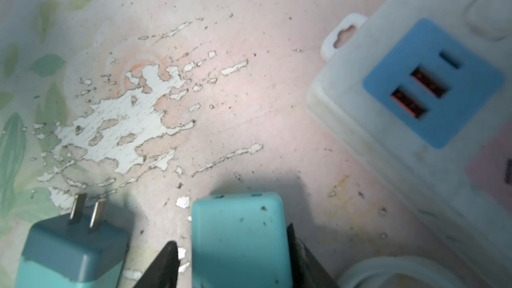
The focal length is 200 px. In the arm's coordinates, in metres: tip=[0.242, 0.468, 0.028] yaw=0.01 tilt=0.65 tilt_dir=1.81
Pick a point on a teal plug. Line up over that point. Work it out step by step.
Teal plug: pixel (71, 262)
Where the gripper would land: (230, 248)
Error right in the image ≈ -0.070 m
Error up in the image ≈ -0.004 m
Image right, in the arm's axes = (cos(yaw), sin(yaw)) = (cos(0.01), sin(0.01)) = (1.000, 0.010)
Image up, in the arm's axes = (-sin(yaw), cos(yaw)) = (-0.010, 1.000)
Move = error right × image right + error up × image up = -0.070 × (1.000, 0.010) + (-0.004) × (-0.010, 1.000) = (-0.070, -0.005) m
Goal = tip + move = (0.242, 0.468) + (-0.070, -0.005) = (0.172, 0.463) m
Distance to move = √((-0.070)² + (-0.005)²) = 0.070 m
Lined up already (within 0.02 m)? 0.070 ≥ 0.02, so no
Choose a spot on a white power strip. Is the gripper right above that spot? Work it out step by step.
White power strip: pixel (451, 178)
Where the gripper would land: (230, 248)
Error right in the image ≈ 0.079 m
Error up in the image ≈ 0.031 m
Image right, in the arm's axes = (cos(yaw), sin(yaw)) = (cos(0.01), sin(0.01)) = (1.000, 0.010)
Image up, in the arm's axes = (-sin(yaw), cos(yaw)) = (-0.010, 1.000)
Move = error right × image right + error up × image up = 0.079 × (1.000, 0.010) + 0.031 × (-0.010, 1.000) = (0.079, 0.032) m
Goal = tip + move = (0.242, 0.468) + (0.079, 0.032) = (0.321, 0.500) m
Distance to move = √(0.079² + 0.032²) = 0.085 m
Lined up (within 0.02 m)? 0.085 ≥ 0.02, so no
